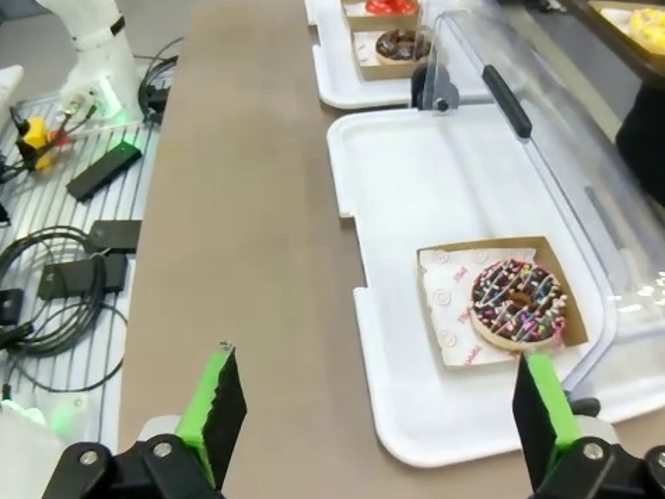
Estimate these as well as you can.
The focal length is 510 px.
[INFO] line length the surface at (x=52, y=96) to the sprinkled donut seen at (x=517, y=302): 1141 millimeters
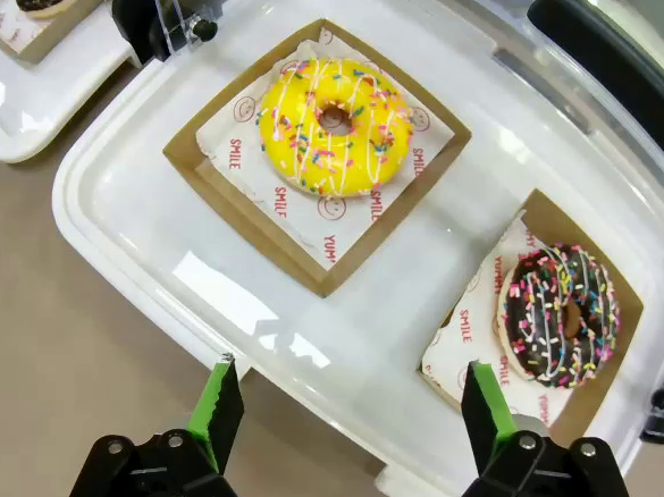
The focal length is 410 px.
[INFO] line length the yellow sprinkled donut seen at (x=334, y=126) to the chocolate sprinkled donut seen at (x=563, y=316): 186 millimeters
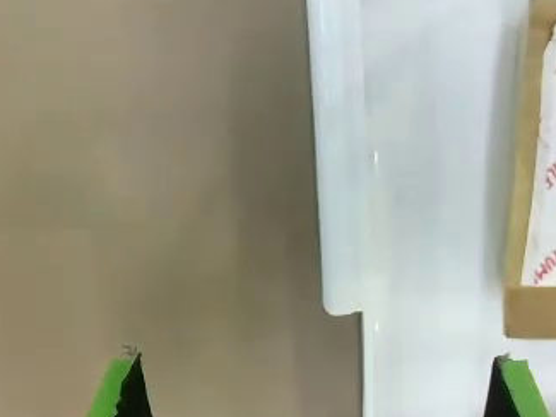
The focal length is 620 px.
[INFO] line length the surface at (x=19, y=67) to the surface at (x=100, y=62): 36 millimeters
